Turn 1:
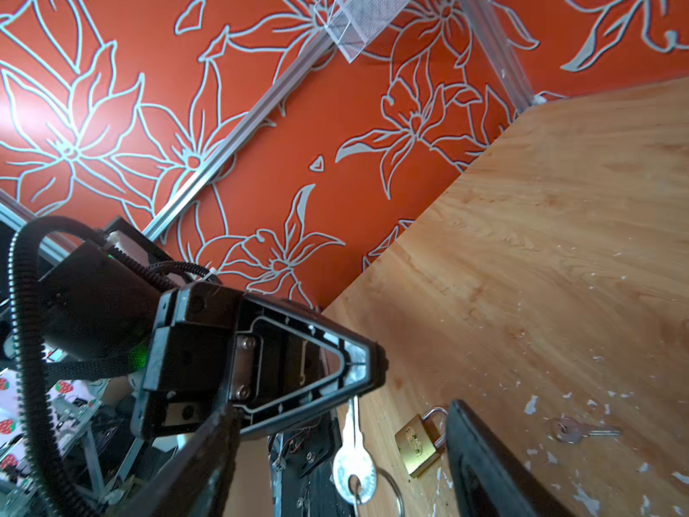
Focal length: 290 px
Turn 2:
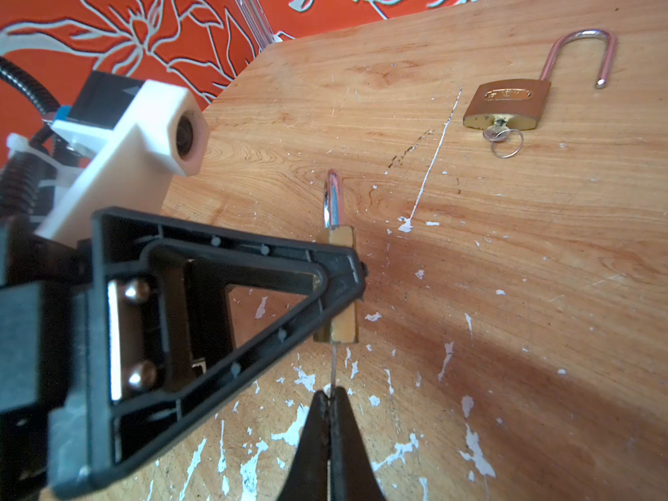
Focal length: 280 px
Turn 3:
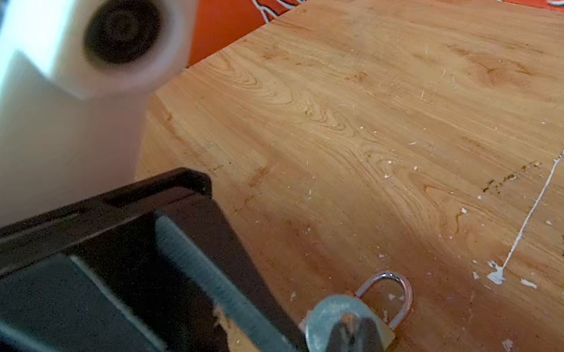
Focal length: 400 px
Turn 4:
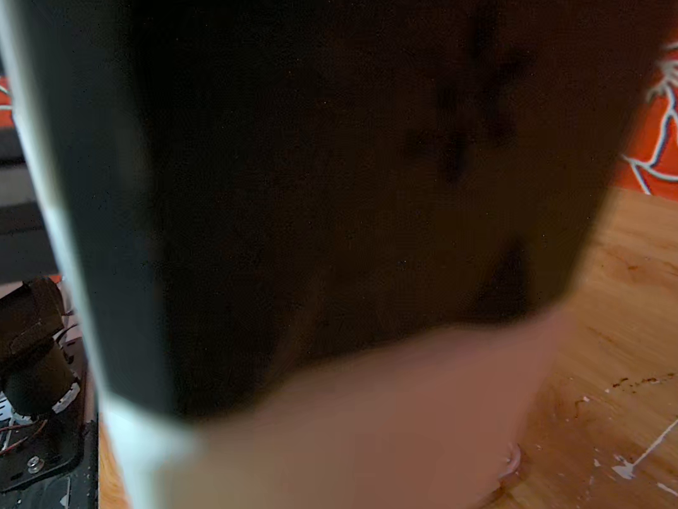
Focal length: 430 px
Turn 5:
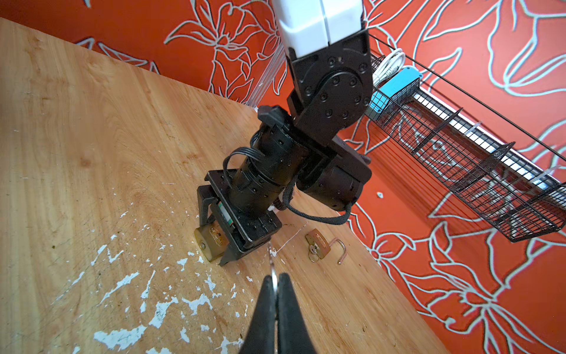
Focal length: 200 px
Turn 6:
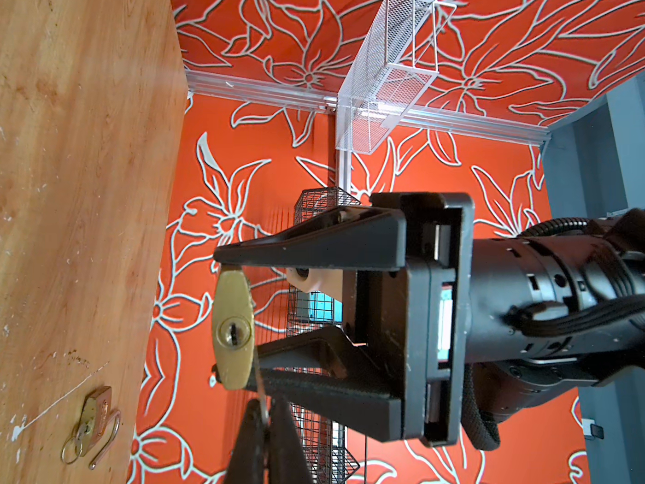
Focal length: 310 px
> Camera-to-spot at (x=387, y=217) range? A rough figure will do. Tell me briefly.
Somewhere near 124mm.
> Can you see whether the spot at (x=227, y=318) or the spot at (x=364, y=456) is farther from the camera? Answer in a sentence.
My answer is the spot at (x=364, y=456).
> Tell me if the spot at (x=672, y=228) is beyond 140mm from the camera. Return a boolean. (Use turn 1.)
true
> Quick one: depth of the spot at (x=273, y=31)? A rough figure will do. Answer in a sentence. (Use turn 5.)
The spot at (x=273, y=31) sits about 753mm away.
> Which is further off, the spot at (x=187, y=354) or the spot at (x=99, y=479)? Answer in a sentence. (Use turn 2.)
The farther one is the spot at (x=187, y=354).
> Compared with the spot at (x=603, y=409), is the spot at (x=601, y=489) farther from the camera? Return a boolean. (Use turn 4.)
false
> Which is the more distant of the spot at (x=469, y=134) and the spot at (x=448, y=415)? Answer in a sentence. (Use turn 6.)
The spot at (x=469, y=134) is further.
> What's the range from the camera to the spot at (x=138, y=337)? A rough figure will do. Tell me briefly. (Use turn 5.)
Around 188mm.
